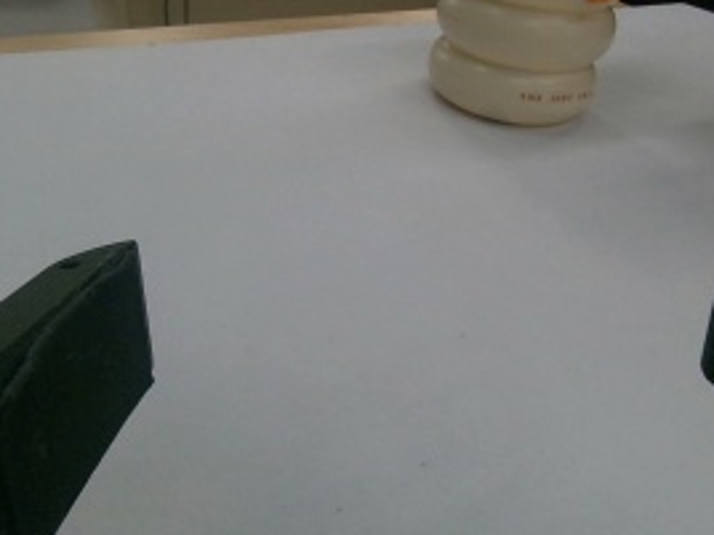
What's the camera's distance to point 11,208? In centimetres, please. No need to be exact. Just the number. 23
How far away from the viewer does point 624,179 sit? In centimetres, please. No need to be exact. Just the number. 30
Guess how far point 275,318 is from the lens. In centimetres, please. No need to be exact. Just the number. 20
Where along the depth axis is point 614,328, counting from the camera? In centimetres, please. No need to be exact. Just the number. 21
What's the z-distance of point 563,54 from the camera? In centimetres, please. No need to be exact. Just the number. 31
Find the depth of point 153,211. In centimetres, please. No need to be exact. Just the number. 24
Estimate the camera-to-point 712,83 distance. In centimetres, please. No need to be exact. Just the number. 43
